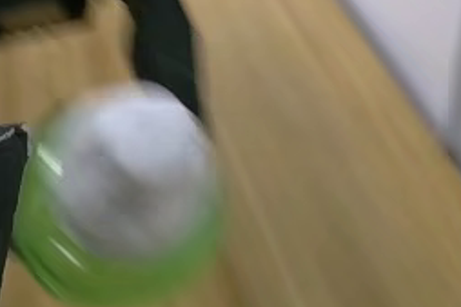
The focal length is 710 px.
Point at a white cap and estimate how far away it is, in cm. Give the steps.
Location: (133, 188)
Endpoints: (60, 171), (215, 171)
Apparent size = 215 − 60 = 155 px
Actual size ≈ 3.4 cm
Depth = focal length × actual size ÷ apparent size = 710 × 3.4 ÷ 155 = 15.6 cm
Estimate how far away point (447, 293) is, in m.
0.319
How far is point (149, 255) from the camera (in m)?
0.148
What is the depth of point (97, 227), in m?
0.144
